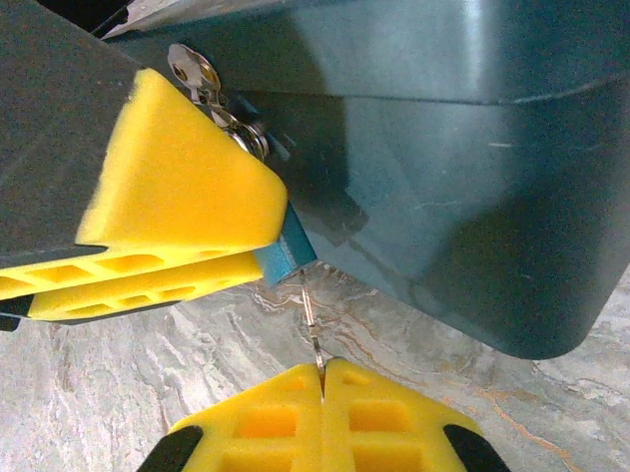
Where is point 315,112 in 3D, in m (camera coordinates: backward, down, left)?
(-0.079, -0.025, 0.000)

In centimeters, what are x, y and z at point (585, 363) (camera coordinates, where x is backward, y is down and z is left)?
(-12.0, 4.0, -8.4)

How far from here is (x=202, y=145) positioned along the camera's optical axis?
2.84 inches

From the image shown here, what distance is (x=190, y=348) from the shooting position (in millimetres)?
199

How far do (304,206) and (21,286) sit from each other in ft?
0.221

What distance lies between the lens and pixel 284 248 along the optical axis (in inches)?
3.53

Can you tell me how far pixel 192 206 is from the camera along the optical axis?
0.230 ft

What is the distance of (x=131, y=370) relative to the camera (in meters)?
0.212

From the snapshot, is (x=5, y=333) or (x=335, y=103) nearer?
(x=335, y=103)

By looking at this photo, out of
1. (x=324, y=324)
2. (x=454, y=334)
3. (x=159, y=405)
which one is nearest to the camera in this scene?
(x=454, y=334)

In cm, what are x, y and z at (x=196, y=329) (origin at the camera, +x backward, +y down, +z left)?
(-20.3, 4.9, 6.2)

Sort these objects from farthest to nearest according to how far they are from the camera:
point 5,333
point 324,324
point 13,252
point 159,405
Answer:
1. point 5,333
2. point 159,405
3. point 324,324
4. point 13,252

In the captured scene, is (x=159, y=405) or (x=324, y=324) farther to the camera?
(x=159, y=405)

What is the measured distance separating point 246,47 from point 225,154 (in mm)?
23

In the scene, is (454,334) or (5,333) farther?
(5,333)

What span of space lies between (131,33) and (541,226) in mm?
121

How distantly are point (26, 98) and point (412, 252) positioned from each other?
0.243ft

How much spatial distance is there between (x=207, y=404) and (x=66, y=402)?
0.349ft

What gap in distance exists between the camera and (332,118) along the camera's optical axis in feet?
0.251

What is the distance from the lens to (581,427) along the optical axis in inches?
4.46

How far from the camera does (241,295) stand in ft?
0.654

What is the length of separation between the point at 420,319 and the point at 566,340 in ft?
0.240

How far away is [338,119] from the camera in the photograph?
0.248 ft
